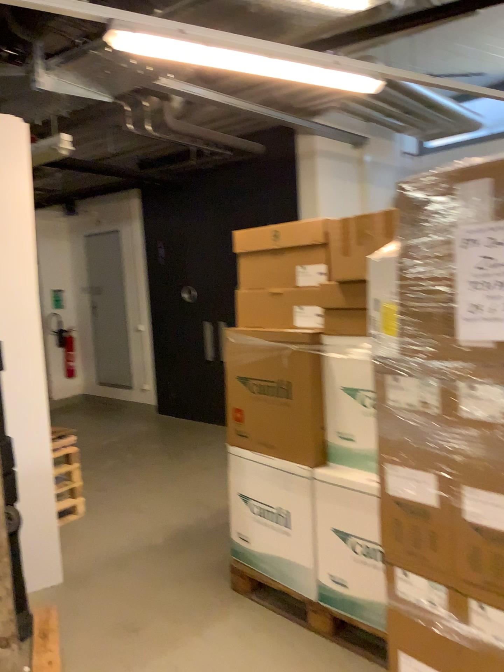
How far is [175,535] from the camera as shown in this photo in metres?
3.59

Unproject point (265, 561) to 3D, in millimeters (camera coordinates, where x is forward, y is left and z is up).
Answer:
(2775, -71, -1159)

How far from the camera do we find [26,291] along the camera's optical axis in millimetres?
2980

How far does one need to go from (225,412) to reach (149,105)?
2.27m

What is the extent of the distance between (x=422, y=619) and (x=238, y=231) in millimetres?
1928

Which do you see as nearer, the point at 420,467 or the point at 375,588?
the point at 420,467

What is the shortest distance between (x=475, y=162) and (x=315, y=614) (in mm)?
2076

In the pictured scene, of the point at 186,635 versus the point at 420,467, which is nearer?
the point at 420,467

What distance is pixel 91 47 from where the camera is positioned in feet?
9.41

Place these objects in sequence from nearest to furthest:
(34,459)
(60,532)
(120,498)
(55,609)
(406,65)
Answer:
(55,609) < (34,459) < (406,65) < (60,532) < (120,498)

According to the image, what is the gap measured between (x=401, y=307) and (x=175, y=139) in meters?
3.72

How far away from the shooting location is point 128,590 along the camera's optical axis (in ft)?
9.76

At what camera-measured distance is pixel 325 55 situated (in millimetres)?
2977

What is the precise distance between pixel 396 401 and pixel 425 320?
27cm

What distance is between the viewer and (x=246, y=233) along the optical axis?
2.87 metres

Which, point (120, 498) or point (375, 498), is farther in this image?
point (120, 498)

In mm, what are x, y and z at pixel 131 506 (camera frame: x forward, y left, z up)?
(4086, 876, -1303)

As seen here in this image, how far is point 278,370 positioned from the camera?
2643mm

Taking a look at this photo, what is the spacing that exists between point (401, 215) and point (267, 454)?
1.52m

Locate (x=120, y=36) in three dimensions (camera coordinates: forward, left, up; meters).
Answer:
(2.38, 0.55, 1.24)

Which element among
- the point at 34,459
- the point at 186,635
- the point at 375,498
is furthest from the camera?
the point at 34,459

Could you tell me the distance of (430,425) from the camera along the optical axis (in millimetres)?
1596

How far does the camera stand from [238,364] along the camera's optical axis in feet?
9.29
